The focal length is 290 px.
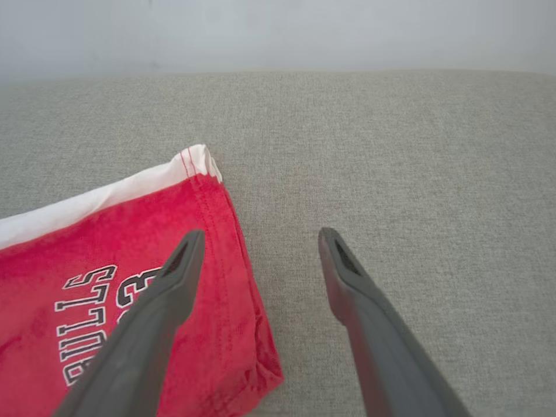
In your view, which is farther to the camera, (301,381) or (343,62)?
(343,62)

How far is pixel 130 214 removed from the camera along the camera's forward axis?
0.571 feet

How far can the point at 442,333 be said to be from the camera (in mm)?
150

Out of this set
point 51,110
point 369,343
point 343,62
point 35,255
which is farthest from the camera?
point 343,62

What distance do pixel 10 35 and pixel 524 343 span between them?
658 millimetres

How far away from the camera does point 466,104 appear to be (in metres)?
0.254

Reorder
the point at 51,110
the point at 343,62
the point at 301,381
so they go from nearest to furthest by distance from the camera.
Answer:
the point at 301,381 < the point at 51,110 < the point at 343,62

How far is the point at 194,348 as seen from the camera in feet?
0.456

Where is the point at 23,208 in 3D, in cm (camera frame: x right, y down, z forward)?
(-18.2, 0.0, 19.3)

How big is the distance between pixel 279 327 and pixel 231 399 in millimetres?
42

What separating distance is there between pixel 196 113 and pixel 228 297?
0.166 metres

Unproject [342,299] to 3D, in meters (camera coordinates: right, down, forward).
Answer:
(0.019, 0.027, 0.081)

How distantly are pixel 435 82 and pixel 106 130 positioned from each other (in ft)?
0.983

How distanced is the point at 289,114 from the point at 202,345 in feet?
0.615

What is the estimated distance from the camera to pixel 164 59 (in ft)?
1.408

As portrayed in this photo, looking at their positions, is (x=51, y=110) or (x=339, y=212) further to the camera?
(x=51, y=110)

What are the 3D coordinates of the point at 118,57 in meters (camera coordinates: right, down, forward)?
(-0.238, -0.225, 0.427)

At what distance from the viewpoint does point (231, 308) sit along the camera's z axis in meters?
0.149

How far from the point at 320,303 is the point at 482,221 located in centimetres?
12.3

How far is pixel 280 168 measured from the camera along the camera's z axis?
208 millimetres

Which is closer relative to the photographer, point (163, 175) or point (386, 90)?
point (163, 175)

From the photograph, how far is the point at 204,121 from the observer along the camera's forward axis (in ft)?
0.787

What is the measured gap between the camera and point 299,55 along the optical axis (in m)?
0.426
